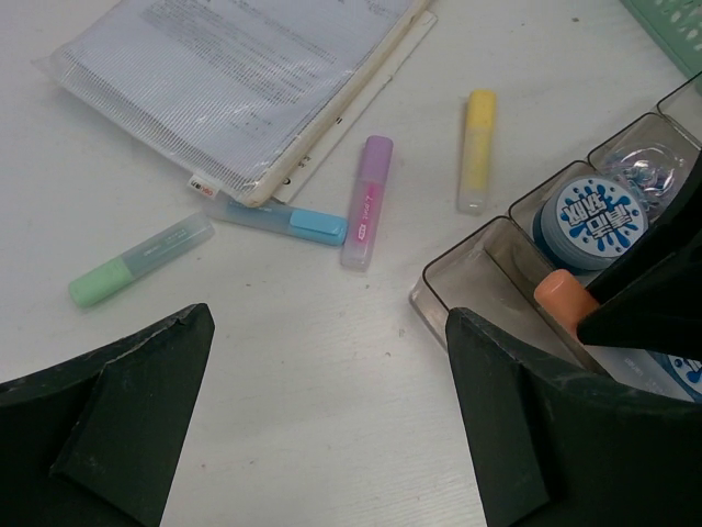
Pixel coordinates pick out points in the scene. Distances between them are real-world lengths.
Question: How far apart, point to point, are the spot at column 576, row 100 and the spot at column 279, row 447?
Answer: 40.5 centimetres

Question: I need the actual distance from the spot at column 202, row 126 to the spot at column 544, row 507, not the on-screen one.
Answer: 36.9 centimetres

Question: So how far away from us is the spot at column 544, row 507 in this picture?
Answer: 7.9 centimetres

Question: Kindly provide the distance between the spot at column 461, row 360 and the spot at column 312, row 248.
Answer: 23.6 centimetres

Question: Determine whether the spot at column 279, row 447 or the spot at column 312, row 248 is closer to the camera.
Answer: the spot at column 279, row 447

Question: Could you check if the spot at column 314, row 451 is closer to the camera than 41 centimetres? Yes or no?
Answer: yes

